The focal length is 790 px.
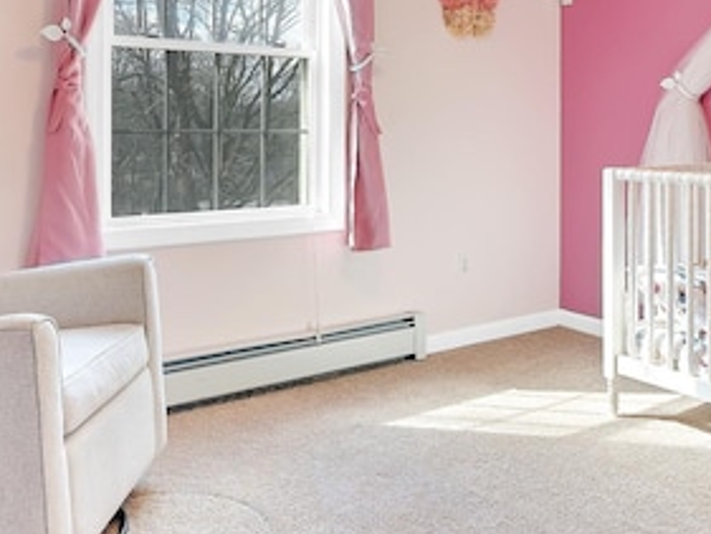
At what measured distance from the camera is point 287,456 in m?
2.58

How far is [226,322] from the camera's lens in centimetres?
315

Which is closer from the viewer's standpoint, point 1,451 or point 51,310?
point 1,451

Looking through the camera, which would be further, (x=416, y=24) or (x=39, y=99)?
(x=416, y=24)

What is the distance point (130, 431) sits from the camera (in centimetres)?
216

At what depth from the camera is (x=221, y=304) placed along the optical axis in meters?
3.14

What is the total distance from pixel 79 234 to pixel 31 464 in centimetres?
113

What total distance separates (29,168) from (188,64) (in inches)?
28.2

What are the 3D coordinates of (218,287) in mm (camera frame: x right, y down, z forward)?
(-521, 65, 3121)

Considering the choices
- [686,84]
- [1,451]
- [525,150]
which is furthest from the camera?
[525,150]

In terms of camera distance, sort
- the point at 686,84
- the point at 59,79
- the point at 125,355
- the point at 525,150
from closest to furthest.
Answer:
the point at 125,355, the point at 59,79, the point at 686,84, the point at 525,150

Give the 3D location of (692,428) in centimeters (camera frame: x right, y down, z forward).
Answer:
(115, 54, 274)

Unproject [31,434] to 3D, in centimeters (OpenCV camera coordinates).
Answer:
(-64, 32, 168)

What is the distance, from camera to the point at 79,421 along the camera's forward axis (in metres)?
1.85

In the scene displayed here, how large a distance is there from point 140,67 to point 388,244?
48.1 inches

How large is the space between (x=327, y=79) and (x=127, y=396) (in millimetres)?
1629

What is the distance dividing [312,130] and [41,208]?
1.15 meters

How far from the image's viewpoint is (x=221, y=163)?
316 cm

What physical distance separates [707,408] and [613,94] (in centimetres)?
154

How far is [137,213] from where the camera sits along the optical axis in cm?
300

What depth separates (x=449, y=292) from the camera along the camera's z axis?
374cm

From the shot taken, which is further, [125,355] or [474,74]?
[474,74]

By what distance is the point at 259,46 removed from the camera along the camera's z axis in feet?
10.3
